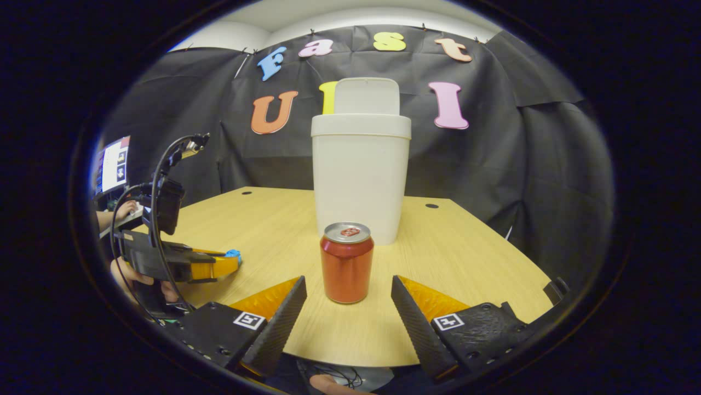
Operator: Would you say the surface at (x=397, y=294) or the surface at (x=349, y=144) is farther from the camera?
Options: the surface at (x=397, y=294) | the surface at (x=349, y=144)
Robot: the surface at (x=349, y=144)
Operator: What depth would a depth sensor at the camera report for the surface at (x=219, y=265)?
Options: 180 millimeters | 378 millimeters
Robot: 180 millimeters
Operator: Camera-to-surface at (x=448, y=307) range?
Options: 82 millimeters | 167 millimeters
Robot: 82 millimeters
